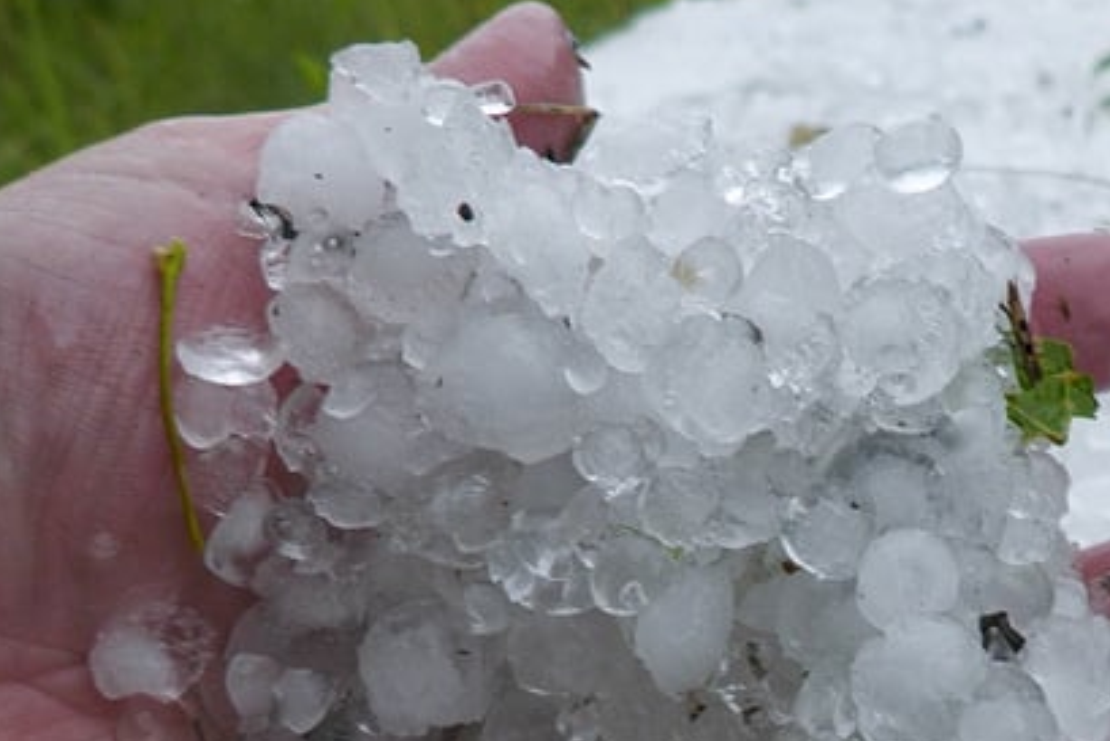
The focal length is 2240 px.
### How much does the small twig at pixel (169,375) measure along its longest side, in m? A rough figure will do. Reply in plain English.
Estimated 0.03 metres.

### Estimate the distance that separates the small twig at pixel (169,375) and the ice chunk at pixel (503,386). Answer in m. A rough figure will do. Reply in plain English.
Approximately 0.04 metres.

